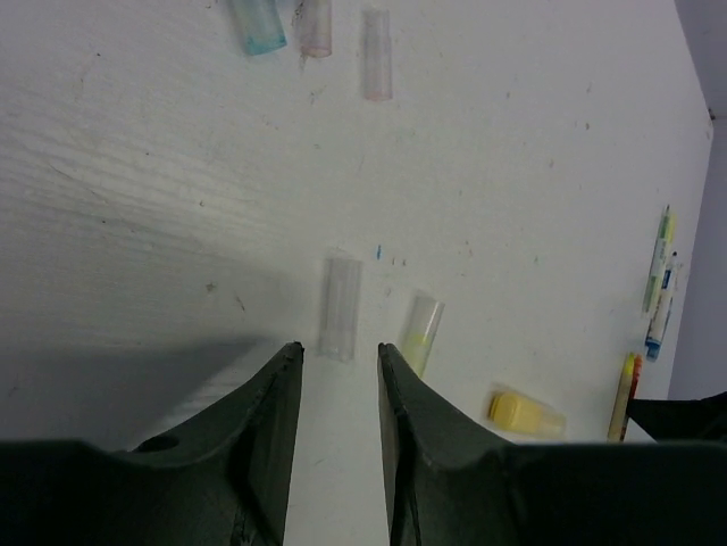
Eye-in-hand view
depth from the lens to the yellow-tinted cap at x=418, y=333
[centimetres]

22.2 cm.

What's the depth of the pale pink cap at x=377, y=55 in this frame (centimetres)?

18.0 cm.

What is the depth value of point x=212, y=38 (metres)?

0.132 m.

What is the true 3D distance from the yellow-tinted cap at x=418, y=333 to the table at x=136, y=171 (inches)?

5.7 in.

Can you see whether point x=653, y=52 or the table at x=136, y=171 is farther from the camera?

Point x=653, y=52.

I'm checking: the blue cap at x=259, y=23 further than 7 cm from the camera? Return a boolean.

True

